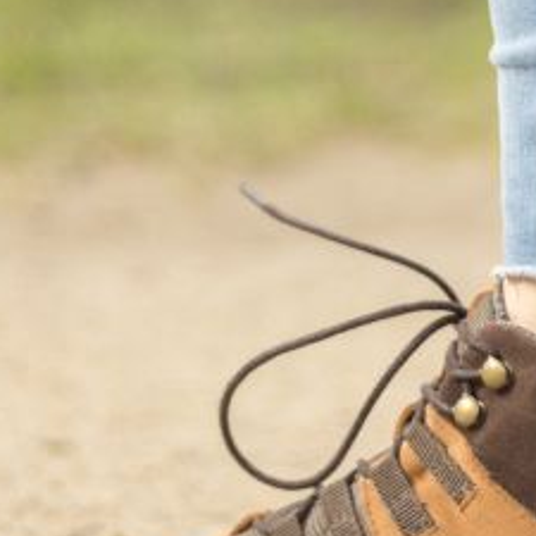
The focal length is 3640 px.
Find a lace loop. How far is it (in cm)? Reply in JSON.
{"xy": [434, 325], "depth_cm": 126.4}
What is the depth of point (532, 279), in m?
1.202
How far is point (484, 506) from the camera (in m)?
1.209
